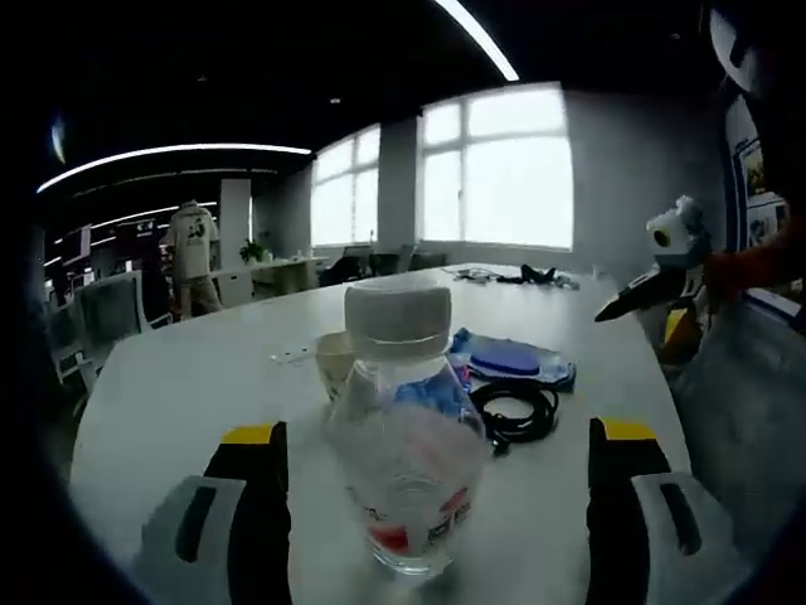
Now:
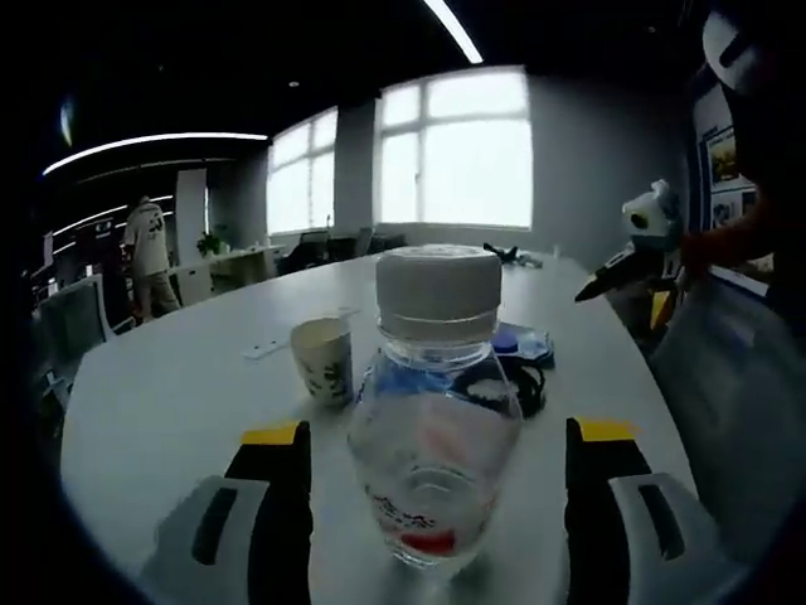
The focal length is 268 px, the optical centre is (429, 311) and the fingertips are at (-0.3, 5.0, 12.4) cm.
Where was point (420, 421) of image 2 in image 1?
[391, 428]
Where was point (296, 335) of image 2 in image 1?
[322, 345]
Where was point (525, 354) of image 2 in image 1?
[545, 377]
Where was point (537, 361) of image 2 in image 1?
[556, 384]
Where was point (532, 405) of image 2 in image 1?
[543, 426]
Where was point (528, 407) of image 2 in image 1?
[539, 429]
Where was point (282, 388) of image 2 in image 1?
[303, 393]
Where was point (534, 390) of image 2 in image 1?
[548, 411]
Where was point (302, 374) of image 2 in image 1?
[324, 381]
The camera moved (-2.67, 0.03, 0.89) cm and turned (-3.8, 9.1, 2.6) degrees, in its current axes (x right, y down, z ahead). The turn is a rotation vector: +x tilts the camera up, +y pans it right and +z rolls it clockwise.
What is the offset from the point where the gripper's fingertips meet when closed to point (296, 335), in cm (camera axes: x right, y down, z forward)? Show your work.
Same point in image 1: (322, 345)
Lens distortion: too large to triangulate
Depth by eye: about 25.5 cm
Right of the camera: about -13.9 cm
Down from the camera: about 2.6 cm
From the fingertips = (right, down, depth) - fingertips = (-13.9, 2.6, 25.5) - (-0.3, 5.0, 12.4) = (-13.6, -2.4, 13.1) cm
Would the fingertips close on that exact spot? no
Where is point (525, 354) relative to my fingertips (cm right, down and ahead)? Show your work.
Same point in image 1: (545, 377)
Lens distortion: too large to triangulate
Depth by eye: about 35.4 cm
Right of the camera: about 13.5 cm
Down from the camera: about 6.1 cm
From the fingertips = (right, down, depth) - fingertips = (13.5, 6.1, 35.4) - (-0.3, 5.0, 12.4) = (13.8, 1.1, 23.0) cm
Would the fingertips close on that exact spot? no
